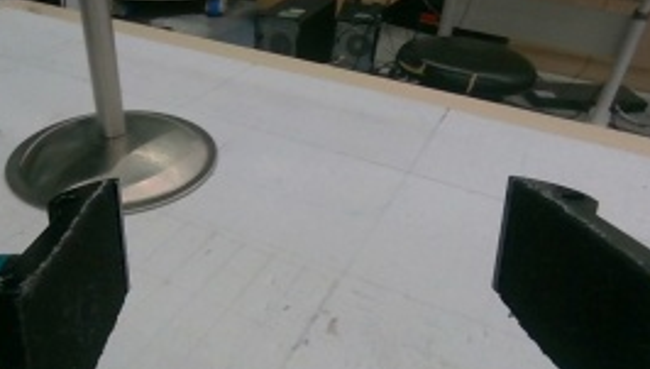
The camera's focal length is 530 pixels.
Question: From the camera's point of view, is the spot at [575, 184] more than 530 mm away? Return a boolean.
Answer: false

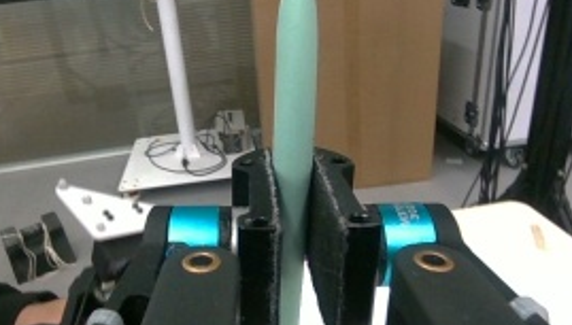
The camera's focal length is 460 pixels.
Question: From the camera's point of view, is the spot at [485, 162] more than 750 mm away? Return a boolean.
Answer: true

